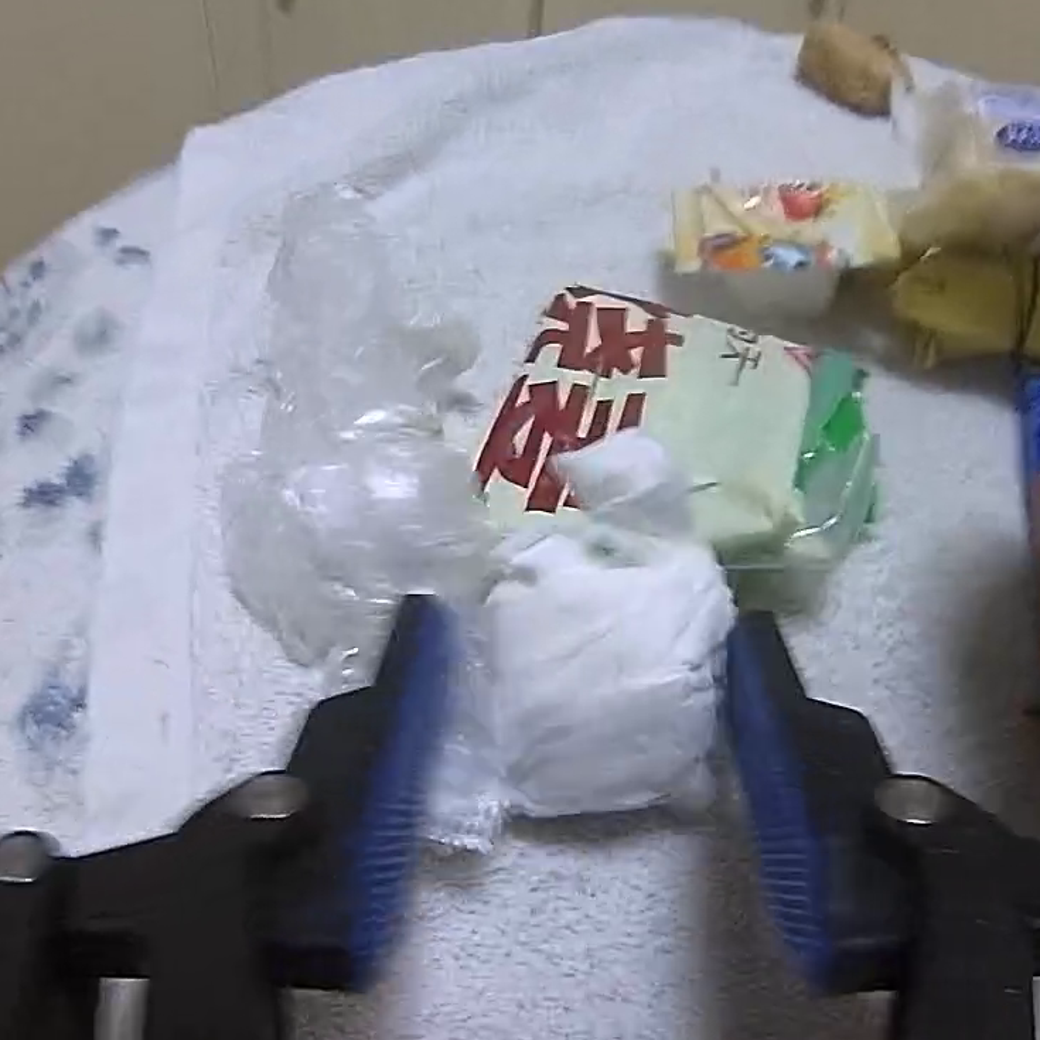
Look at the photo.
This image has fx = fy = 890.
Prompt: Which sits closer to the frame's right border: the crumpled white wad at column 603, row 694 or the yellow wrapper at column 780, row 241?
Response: The yellow wrapper

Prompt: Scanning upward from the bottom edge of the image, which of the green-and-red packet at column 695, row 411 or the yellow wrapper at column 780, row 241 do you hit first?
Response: The green-and-red packet

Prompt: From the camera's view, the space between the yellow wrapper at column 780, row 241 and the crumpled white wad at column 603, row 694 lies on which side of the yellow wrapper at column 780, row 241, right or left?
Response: Left

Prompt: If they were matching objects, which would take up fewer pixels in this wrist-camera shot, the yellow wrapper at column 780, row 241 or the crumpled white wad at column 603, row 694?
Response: The yellow wrapper

